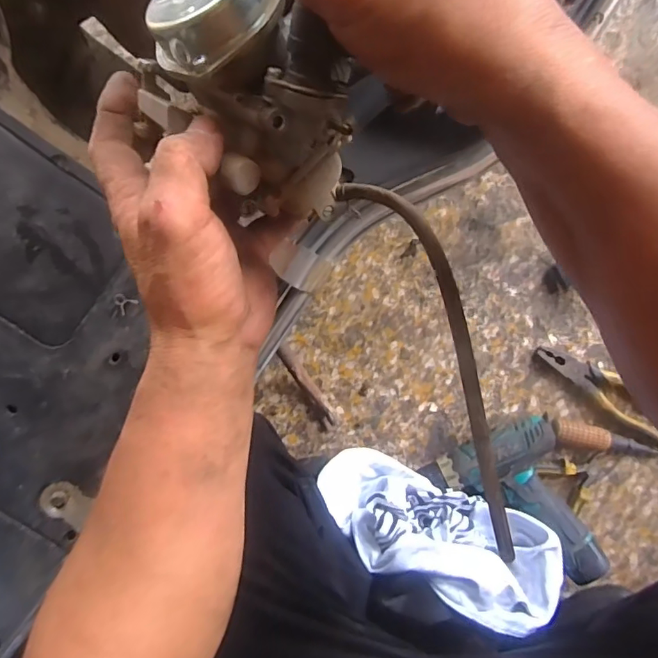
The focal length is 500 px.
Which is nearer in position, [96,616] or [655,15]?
[96,616]

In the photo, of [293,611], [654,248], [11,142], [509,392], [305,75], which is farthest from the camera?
[509,392]

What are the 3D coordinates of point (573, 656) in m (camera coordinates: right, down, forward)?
(0.187, 0.249, 0.382)

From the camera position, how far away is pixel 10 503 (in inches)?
17.36

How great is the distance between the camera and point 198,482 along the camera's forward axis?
247 mm

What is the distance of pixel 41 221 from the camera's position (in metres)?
0.421

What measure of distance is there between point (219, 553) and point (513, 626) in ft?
1.443

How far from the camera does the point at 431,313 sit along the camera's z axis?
26.51 inches

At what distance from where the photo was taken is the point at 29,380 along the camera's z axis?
1.422 feet

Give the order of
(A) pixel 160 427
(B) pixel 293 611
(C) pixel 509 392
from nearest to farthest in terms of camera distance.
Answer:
(A) pixel 160 427
(B) pixel 293 611
(C) pixel 509 392

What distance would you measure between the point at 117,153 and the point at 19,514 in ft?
1.164

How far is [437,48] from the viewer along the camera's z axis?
16.9 centimetres

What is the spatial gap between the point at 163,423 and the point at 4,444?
29.5cm

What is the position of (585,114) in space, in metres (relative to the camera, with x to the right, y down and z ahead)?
(0.084, -0.070, 0.165)

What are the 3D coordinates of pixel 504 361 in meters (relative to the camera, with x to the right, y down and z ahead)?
(0.234, 0.044, 0.668)

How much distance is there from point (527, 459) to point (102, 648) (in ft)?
1.674

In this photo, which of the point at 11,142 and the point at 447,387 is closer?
the point at 11,142

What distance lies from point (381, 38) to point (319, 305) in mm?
519

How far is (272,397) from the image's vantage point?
2.238 ft

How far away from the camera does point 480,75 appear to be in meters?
0.170

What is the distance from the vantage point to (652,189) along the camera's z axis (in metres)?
0.167

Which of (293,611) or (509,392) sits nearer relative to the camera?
(293,611)

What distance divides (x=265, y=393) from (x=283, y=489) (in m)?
0.333
